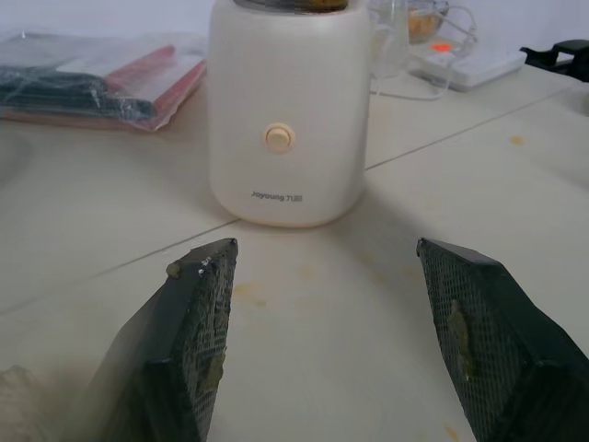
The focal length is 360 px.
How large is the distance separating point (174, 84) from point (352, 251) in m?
0.294

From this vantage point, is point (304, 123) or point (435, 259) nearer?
point (435, 259)

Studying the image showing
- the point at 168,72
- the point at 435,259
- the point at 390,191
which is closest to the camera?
the point at 435,259

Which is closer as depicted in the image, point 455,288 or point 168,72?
point 455,288

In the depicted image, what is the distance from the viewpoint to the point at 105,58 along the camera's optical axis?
1.487 ft

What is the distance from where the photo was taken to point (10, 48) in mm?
484

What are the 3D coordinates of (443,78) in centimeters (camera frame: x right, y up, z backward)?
(22.5, 21.6, -53.9)

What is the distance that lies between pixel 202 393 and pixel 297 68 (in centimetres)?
21.0

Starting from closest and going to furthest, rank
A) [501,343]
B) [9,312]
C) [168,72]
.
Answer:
[501,343]
[9,312]
[168,72]

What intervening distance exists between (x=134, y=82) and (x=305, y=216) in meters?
0.279

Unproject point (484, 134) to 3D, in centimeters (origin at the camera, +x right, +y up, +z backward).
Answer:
(23.2, 10.6, -43.5)

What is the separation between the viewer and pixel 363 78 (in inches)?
10.09

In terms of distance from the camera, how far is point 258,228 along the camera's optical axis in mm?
303

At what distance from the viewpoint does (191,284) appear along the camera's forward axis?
0.071 metres

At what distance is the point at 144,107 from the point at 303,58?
22.6 cm

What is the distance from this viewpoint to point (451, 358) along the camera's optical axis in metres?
0.081

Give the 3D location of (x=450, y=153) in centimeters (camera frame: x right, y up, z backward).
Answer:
(17.4, 7.6, -39.9)

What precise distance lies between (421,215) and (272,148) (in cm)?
14.9

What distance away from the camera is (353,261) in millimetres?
276

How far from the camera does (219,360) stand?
0.079 meters

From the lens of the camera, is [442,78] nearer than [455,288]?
No

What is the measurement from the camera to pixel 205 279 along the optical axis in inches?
2.90

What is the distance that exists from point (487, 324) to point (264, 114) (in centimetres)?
20.8
